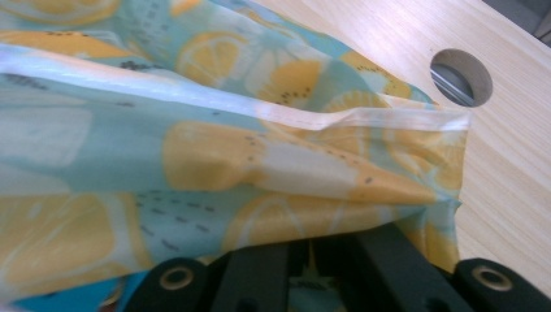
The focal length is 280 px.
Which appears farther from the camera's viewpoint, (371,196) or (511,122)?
(511,122)

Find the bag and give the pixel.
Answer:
(260, 161)

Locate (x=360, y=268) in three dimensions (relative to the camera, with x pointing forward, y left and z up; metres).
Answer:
(0.067, -0.020, -0.027)

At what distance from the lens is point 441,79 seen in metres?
0.214

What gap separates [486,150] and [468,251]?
0.236 feet

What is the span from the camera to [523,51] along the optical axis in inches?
8.86

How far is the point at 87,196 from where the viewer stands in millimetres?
88

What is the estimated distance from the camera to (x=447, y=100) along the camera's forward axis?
201 mm

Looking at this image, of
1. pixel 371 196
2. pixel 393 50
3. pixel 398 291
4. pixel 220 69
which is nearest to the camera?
pixel 398 291

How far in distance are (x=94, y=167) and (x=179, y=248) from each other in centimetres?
3.9

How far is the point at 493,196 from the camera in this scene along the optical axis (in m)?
0.181

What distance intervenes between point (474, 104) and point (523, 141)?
0.131 feet

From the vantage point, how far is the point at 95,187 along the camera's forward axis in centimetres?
8.8

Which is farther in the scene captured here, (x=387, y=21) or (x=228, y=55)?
(x=387, y=21)

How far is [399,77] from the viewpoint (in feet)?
0.665

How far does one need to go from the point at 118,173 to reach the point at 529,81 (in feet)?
0.929

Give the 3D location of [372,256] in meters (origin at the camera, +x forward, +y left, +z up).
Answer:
(0.063, -0.022, -0.023)

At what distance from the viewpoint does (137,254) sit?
7.9 cm
